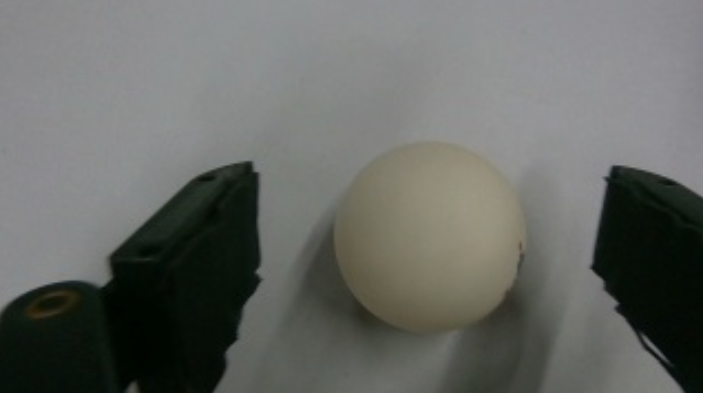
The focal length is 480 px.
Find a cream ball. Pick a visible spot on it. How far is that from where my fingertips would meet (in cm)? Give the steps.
Where the fingertips would meet: pixel (428, 206), depth ≈ 11.2 cm
Cream ball: pixel (429, 237), depth ≈ 8.5 cm
Forward = object depth - fingertip depth = 8.5 - 11.2 = -2.7 cm
Right of the fingertips ≈ -0.2 cm
Down from the fingertips ≈ 0.4 cm
Total distance = sqrt(forward^2 + right^2 + down^2) = sqrt((-2.7)^2 + (-0.2)^2 + 0.4^2) = 2.7 cm
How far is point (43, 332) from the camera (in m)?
0.053
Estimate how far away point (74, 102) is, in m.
0.139
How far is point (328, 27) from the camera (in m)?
0.151
